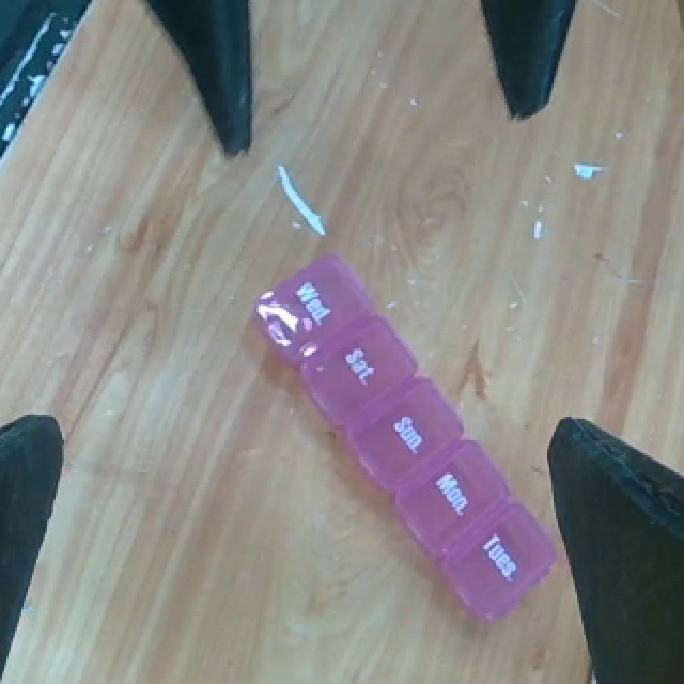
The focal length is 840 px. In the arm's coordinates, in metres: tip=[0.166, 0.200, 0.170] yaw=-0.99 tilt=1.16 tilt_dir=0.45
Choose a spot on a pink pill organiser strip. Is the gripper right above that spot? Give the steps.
Pink pill organiser strip: pixel (360, 375)
Going straight down, the gripper lands at: (195, 503)
Offset right in the image ≈ 0.055 m
Offset up in the image ≈ 0.045 m
Image right, in the arm's axes = (cos(yaw), sin(yaw)) = (cos(-0.99), sin(-0.99)) = (0.549, -0.836)
Image up, in the arm's axes = (-sin(yaw), cos(yaw)) = (0.836, 0.549)
Move = offset right × image right + offset up × image up = 0.055 × (0.549, -0.836) + 0.045 × (0.836, 0.549) = (0.068, -0.021) m
Goal = tip + move = (0.166, 0.200) + (0.068, -0.021) = (0.234, 0.179) m
Distance to move = √(0.068² + (-0.021)²) = 0.071 m
Lined up (within 0.02 m)? 0.071 ≥ 0.02, so no
